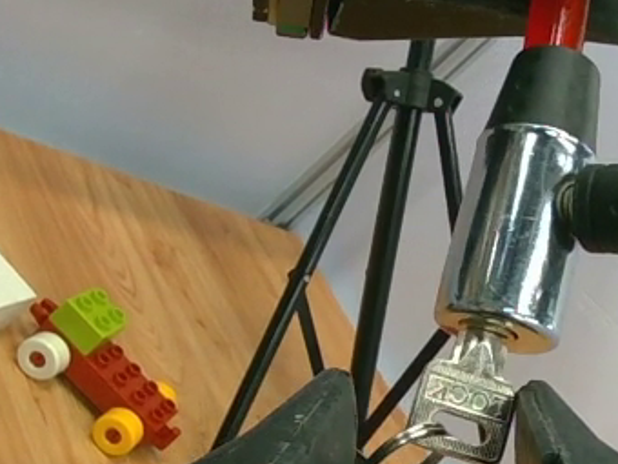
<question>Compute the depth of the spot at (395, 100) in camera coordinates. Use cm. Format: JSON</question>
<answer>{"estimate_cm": 56.8}</answer>
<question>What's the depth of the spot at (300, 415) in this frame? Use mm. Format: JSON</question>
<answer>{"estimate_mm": 118}</answer>
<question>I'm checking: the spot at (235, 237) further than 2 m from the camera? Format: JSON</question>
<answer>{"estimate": false}</answer>
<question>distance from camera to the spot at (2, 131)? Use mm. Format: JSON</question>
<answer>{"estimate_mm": 679}</answer>
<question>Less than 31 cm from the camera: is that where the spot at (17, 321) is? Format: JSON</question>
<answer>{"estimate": false}</answer>
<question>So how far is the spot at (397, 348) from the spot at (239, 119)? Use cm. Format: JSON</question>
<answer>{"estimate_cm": 30.9}</answer>
